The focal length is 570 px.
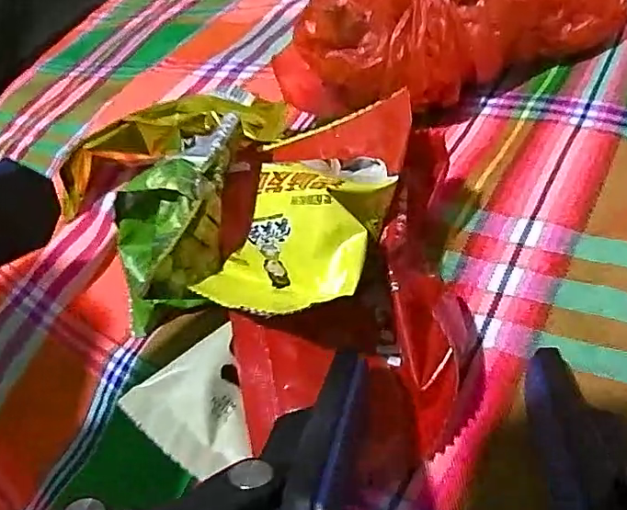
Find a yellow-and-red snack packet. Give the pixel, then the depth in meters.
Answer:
[300, 243], 0.122 meters

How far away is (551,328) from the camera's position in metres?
0.13

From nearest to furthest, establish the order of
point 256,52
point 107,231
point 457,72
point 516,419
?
point 516,419 < point 457,72 < point 107,231 < point 256,52

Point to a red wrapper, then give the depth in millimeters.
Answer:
(419, 335), 121 millimeters

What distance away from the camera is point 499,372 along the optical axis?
0.13 m

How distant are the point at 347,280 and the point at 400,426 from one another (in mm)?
34

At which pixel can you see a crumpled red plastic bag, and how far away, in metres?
(465, 23), 0.166 metres

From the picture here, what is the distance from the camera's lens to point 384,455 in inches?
4.67

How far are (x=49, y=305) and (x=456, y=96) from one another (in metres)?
0.17

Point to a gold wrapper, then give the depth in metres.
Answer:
(171, 133), 0.194 metres

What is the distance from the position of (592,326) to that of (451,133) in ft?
0.29

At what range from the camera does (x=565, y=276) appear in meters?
0.13

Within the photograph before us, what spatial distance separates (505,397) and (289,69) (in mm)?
132

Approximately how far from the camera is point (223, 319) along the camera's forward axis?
0.17 meters

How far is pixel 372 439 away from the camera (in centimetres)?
11.6

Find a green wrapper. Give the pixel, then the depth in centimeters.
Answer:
(171,234), 14.2 centimeters

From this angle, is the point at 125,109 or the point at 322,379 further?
the point at 125,109

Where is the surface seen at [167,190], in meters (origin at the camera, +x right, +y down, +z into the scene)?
(-0.039, -0.016, 0.144)

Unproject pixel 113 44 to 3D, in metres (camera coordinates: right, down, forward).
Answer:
(-0.149, -0.145, 0.368)

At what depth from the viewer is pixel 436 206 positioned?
0.17 metres

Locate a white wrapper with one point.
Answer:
(199, 409)

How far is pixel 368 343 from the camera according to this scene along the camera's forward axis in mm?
126

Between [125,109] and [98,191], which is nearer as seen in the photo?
[98,191]
